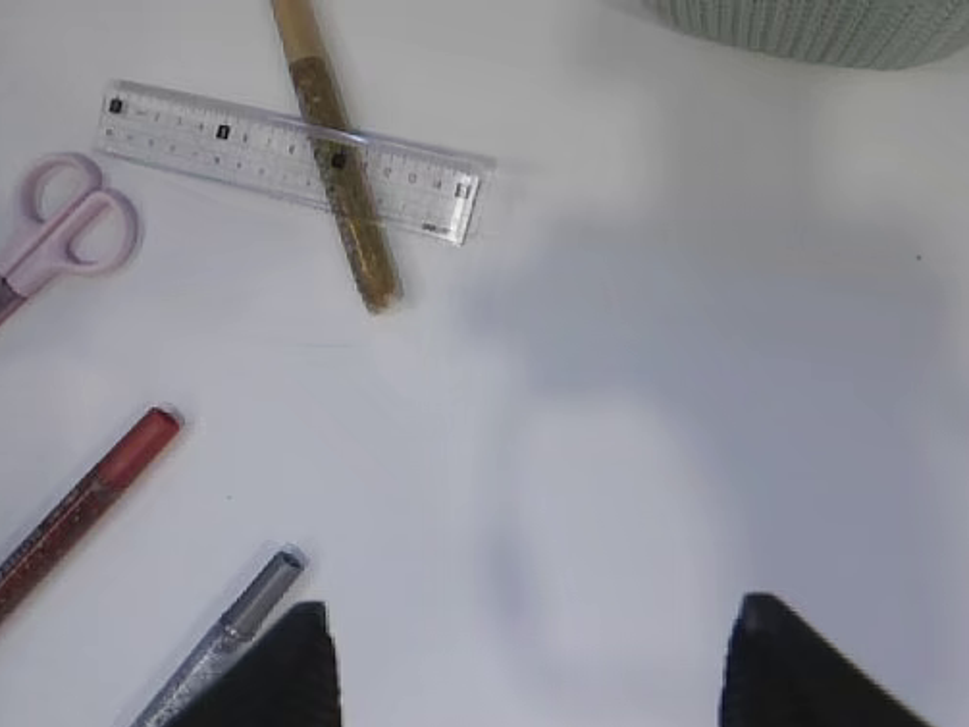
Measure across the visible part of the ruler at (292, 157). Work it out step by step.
True size ≈ 2.9 cm
Edge pixels: (284, 197), (301, 119)
Size in pixels = √((301 - 284)² + (197 - 119)²) = 80 px
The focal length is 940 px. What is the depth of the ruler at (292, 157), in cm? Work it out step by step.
Depth = focal length × true size / size in pixels = 940 × 2.9 / 80 = 34.1 cm
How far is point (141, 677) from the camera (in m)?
0.358
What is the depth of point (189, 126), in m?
0.367
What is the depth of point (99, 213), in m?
0.373
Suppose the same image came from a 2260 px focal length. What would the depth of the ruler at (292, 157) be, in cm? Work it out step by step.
Depth = focal length × true size / size in pixels = 2260 × 2.9 / 80 = 81.9 cm
